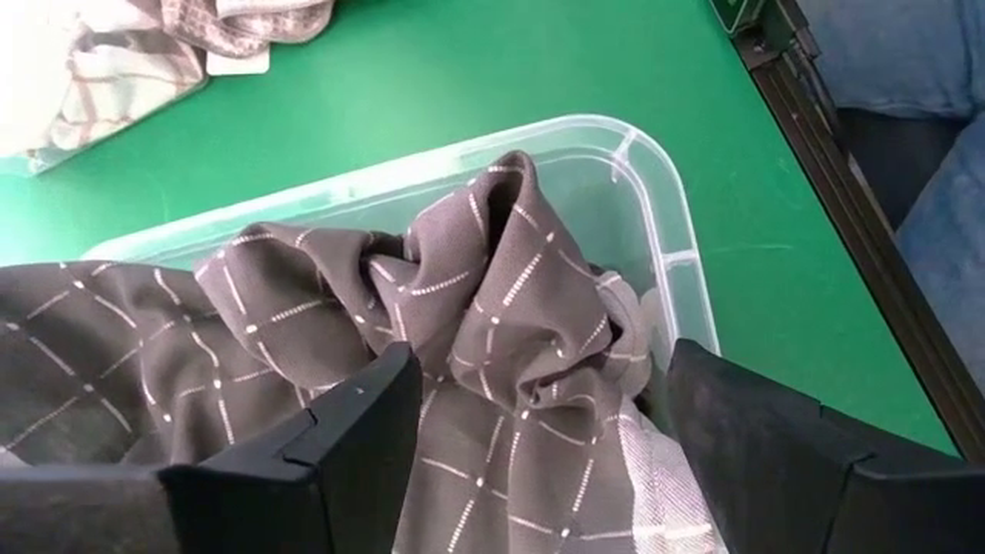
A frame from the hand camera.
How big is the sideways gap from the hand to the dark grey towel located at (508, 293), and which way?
Left 7 mm
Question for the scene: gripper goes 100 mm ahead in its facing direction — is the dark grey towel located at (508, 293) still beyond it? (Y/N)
N
